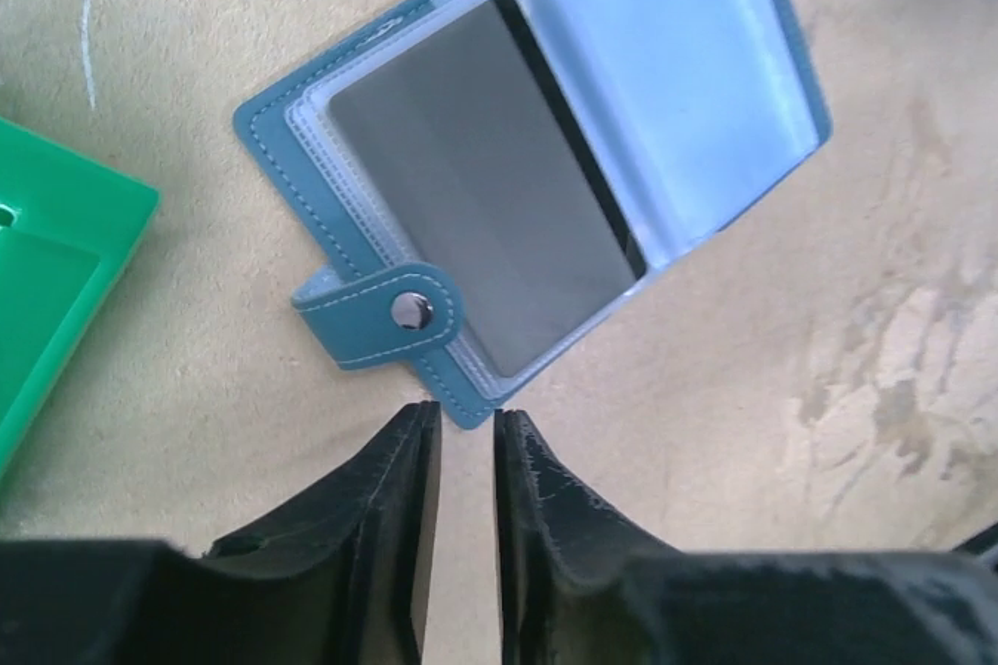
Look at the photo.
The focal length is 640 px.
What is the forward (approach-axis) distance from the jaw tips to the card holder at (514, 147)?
Approx. 0.07 metres
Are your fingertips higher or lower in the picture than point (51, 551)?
Higher
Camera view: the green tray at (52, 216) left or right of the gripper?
Left
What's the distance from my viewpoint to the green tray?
Approx. 0.10 metres
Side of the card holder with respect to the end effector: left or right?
Right
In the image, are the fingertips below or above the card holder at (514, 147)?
Below
